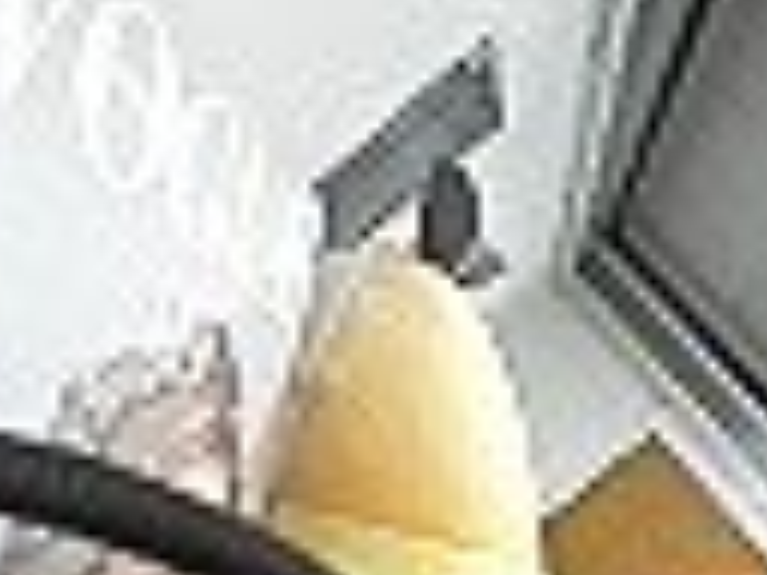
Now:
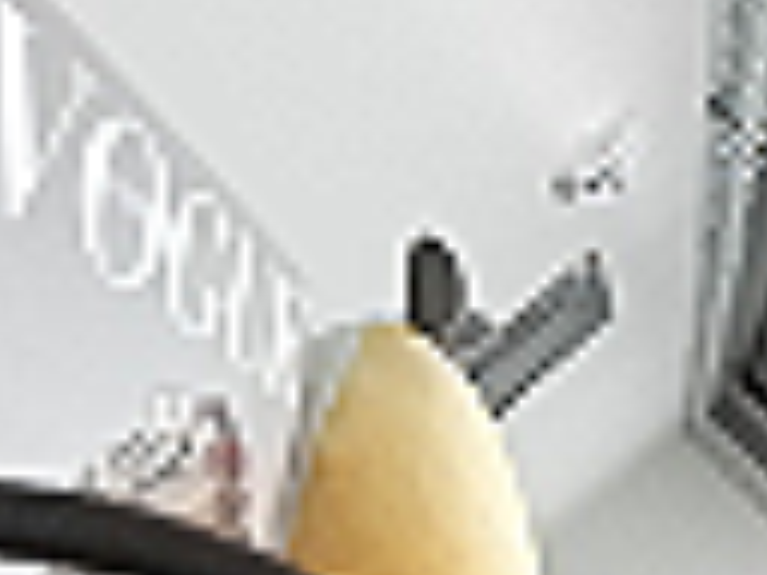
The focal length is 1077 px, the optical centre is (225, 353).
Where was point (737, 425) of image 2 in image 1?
[603, 281]
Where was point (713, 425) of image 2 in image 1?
[580, 281]
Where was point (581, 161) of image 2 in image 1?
out of view
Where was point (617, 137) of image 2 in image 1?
out of view
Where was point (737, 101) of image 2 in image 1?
out of view
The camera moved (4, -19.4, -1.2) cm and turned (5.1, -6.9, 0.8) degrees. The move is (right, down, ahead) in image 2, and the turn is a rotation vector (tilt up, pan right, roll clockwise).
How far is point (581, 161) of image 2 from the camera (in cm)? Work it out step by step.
Match in image 1: out of view, so can't triangulate
Estimated depth ≈ 133.5 cm
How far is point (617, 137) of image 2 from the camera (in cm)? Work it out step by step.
Match in image 1: out of view, so can't triangulate
Estimated depth ≈ 132.3 cm
